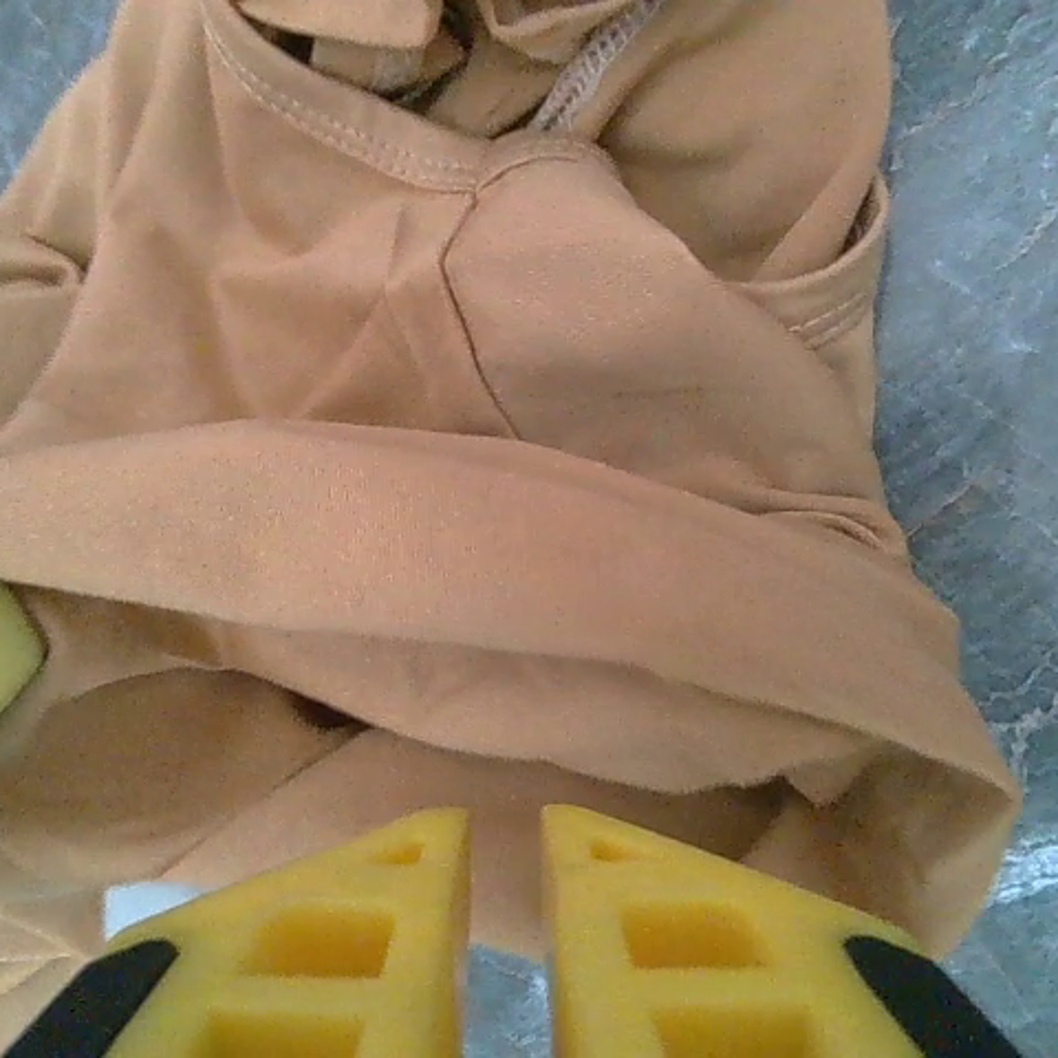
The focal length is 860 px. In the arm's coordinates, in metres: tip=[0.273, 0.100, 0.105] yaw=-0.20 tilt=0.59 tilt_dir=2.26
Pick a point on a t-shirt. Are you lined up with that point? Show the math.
T-shirt: at (450, 530)
Going straight down, the gripper lands at: (584, 775)
Error right in the picture ≈ -0.011 m
Error up in the picture ≈ 0.034 m
Picture right, in the arm's axes = (cos(yaw), sin(yaw)) = (cos(-0.20), sin(-0.20)) = (0.980, -0.199)
Picture up, in the arm's axes = (-sin(yaw), cos(yaw)) = (0.199, 0.980)
Move = error right × picture right + error up × picture up = -0.011 × (0.980, -0.199) + 0.034 × (0.199, 0.980) = (-0.004, 0.036) m
Target = tip + move = (0.273, 0.100) + (-0.004, 0.036) = (0.269, 0.136) m
Length of the move = √((-0.004)² + 0.036²) = 0.036 m
Lined up (within 0.02 m)? 0.036 ≥ 0.02, so no
